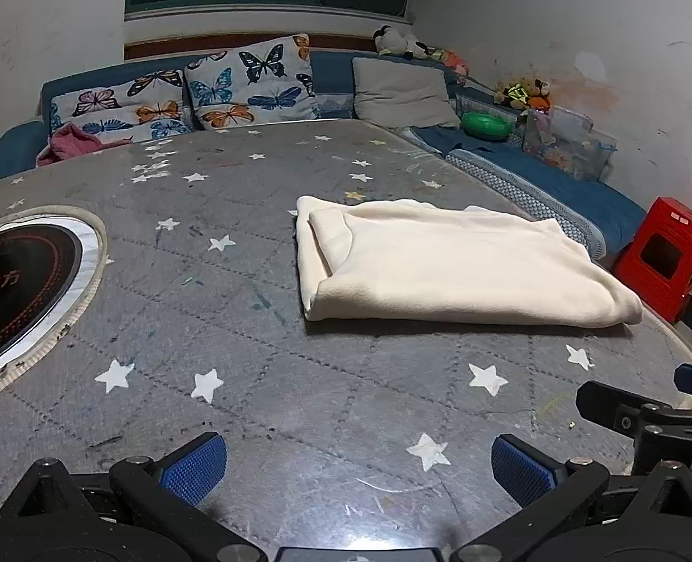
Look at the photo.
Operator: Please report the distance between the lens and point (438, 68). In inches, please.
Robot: I'd estimate 90.0 in.
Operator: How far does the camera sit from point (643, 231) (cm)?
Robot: About 141.9 cm.
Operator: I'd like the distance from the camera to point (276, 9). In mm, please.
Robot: It's 2192 mm away.
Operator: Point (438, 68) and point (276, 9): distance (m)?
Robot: My estimate is 1.082 m.
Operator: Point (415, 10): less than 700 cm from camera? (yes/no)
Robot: Yes.
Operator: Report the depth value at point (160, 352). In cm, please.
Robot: Roughly 23.3 cm.
